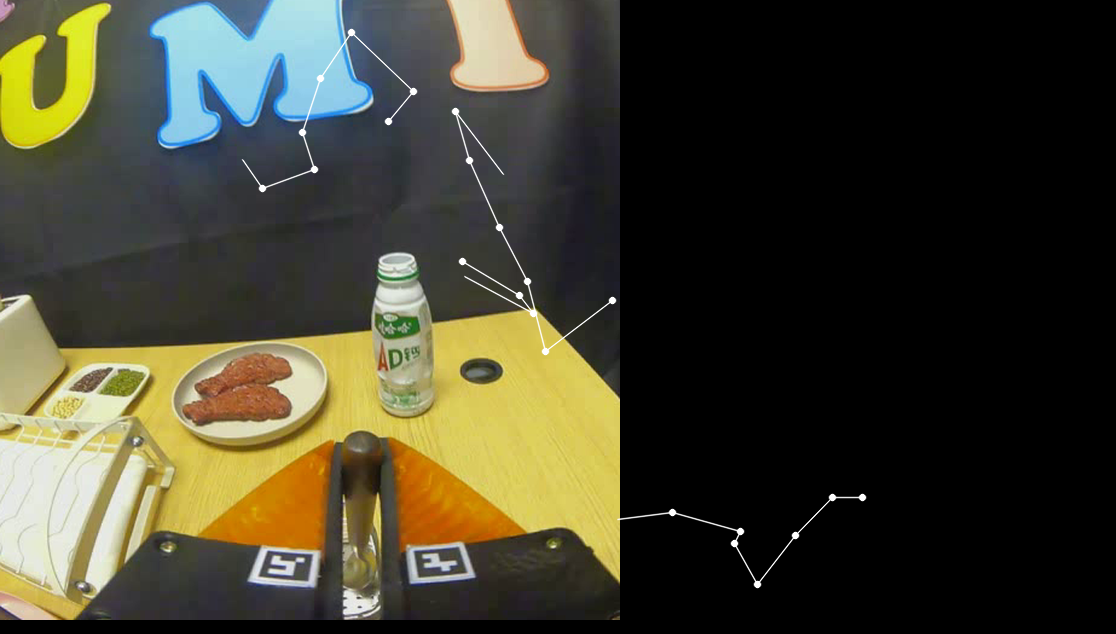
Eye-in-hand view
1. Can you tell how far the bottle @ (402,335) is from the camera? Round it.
around 15 inches
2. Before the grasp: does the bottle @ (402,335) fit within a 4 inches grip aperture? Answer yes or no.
yes
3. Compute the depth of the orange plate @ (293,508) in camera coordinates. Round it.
around 3 inches
